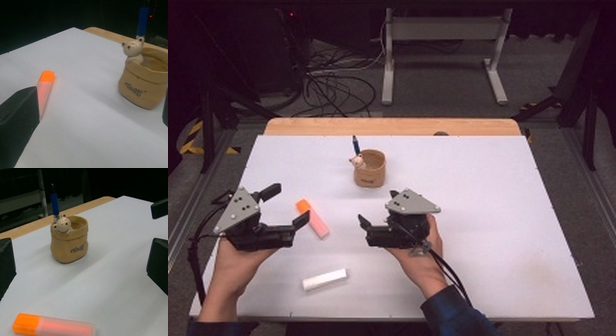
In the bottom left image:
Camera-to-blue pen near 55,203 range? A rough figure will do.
10 inches.

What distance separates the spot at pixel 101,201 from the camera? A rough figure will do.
28 inches.

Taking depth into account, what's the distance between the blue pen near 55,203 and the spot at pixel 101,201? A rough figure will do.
19 inches.

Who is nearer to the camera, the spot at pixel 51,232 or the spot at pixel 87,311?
The spot at pixel 87,311.

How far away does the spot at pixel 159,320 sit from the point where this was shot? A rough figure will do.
9 inches.

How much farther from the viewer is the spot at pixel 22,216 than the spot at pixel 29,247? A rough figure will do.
68 inches.

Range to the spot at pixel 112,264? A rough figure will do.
13 inches.

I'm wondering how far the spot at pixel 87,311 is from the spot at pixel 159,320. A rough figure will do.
4 inches.

